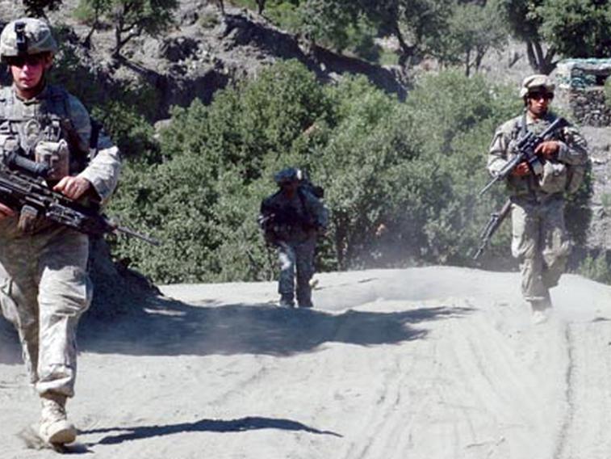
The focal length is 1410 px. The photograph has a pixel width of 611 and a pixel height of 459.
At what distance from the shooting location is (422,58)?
72.0 meters

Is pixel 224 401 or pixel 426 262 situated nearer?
pixel 224 401

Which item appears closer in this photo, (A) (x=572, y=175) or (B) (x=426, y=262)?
(A) (x=572, y=175)

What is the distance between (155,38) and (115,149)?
156 feet

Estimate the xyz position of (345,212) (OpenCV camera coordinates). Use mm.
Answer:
(961, -394, 33513)

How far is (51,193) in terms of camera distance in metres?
7.04

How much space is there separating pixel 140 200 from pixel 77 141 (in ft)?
79.2

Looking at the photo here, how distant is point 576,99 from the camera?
54558mm

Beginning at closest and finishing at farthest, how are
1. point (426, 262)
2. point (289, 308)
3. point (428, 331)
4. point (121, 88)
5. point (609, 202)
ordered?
point (428, 331), point (289, 308), point (121, 88), point (426, 262), point (609, 202)

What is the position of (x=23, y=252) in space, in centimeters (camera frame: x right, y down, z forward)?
(-144, 12, 719)

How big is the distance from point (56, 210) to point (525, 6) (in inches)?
2393

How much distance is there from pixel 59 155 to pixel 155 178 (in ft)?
80.7

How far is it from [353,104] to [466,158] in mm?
5427

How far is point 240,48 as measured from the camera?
58.1 m

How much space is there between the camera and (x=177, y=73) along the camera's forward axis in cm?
5367

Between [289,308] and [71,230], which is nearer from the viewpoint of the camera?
[71,230]

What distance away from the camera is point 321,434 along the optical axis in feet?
25.1

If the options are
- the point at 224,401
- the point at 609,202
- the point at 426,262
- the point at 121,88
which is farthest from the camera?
the point at 609,202

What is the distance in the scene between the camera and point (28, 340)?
24.1ft

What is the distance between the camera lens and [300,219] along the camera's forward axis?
16.6 m

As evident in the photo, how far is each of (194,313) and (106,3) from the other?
1484 inches

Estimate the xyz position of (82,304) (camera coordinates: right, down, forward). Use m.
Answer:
(-1.12, 0.38, 7.07)

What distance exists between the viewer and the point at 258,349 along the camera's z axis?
11473 millimetres
